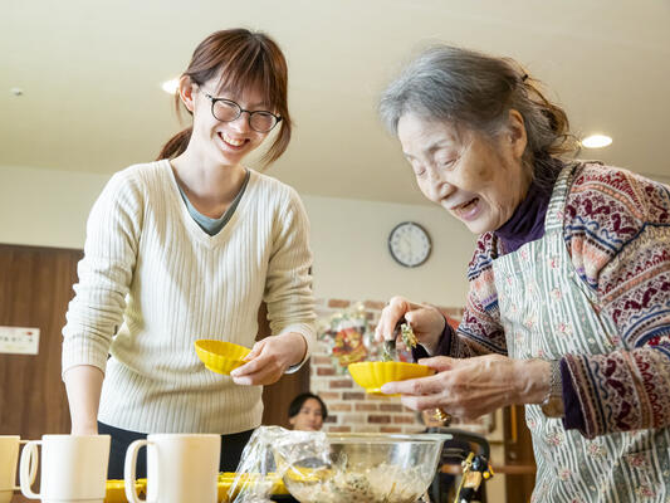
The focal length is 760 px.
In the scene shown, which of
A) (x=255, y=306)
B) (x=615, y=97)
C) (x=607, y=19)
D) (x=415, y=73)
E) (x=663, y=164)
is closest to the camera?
(x=415, y=73)

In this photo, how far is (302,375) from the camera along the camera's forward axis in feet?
18.2

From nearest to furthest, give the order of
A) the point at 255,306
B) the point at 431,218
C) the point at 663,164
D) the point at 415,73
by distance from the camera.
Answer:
the point at 415,73
the point at 255,306
the point at 663,164
the point at 431,218

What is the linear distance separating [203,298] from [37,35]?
236 cm

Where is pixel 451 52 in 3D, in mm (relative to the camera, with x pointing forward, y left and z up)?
(1277, -196, 334)

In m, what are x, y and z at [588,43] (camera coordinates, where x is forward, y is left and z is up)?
(3.39, -1.13, 0.92)

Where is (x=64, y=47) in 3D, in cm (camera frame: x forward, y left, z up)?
(341, 122, 92)

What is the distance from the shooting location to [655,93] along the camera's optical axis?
12.8 ft

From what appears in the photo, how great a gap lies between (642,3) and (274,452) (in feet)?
9.27

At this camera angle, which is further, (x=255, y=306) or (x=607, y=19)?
(x=607, y=19)

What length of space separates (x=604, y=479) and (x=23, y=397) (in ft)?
14.8

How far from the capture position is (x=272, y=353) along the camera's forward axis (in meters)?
1.29

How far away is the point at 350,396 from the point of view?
18.2ft

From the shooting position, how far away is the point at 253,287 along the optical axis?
5.02 ft

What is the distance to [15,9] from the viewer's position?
10.2 feet

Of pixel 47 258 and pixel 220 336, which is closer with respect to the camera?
pixel 220 336

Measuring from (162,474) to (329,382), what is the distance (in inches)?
183

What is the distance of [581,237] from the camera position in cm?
116

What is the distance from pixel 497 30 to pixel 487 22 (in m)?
0.10

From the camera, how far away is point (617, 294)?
1.07 metres

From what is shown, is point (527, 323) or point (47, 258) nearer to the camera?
point (527, 323)

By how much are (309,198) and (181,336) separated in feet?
14.2

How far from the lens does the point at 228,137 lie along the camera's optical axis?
1.55m
